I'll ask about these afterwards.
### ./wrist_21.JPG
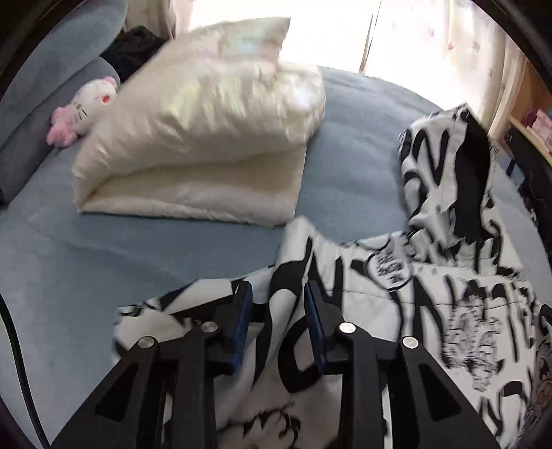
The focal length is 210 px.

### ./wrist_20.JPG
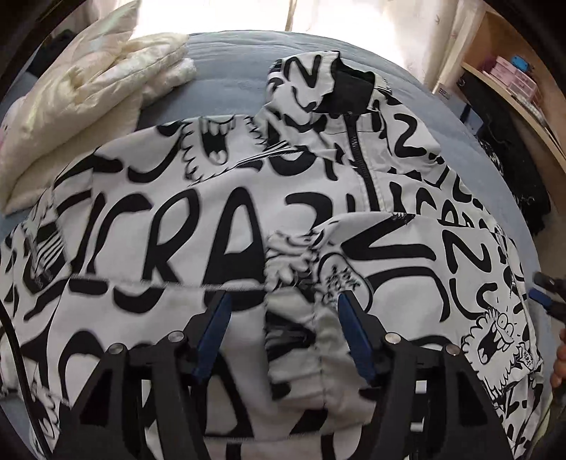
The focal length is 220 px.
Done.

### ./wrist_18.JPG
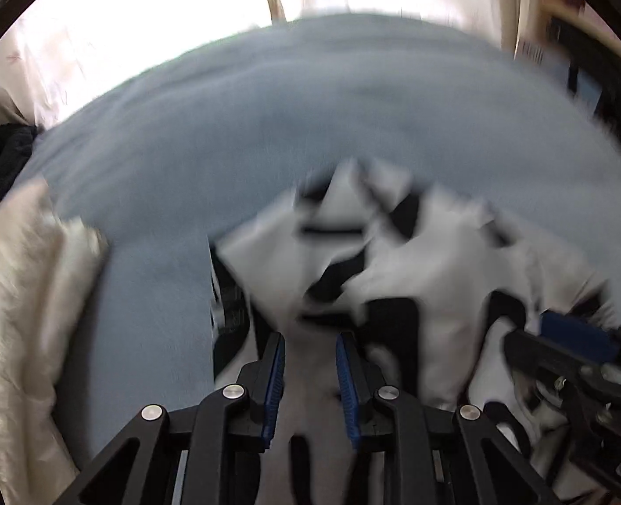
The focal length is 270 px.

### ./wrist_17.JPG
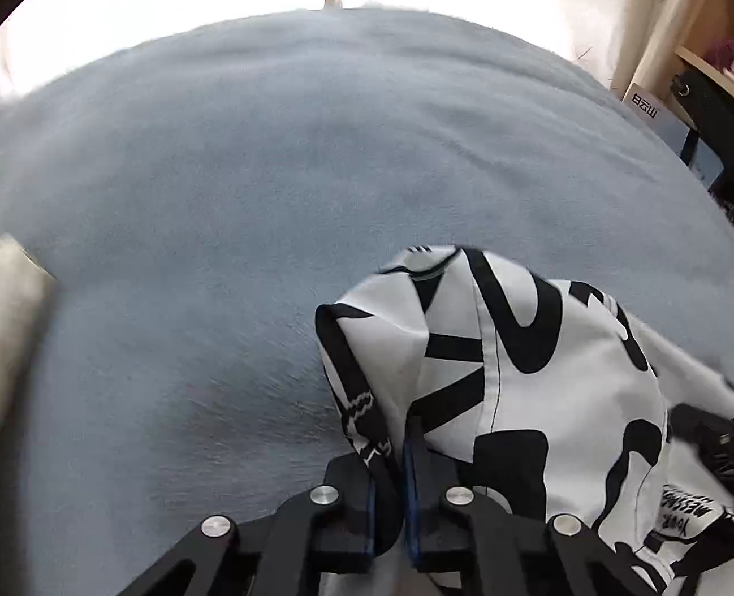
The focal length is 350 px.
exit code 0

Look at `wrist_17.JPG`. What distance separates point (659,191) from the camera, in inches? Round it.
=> 10
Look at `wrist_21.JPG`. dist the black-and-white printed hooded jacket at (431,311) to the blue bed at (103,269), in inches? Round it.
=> 12
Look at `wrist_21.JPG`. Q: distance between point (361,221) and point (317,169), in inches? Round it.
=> 4
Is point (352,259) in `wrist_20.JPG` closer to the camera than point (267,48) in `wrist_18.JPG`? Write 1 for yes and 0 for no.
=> 1
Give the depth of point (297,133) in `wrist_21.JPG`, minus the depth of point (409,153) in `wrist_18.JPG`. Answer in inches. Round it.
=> -2
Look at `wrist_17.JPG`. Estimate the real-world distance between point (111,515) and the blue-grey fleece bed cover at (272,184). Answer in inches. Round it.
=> 6
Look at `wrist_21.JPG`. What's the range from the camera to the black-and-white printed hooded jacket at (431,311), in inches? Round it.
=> 5
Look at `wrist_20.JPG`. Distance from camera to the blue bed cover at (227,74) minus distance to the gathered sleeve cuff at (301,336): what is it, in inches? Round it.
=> 7
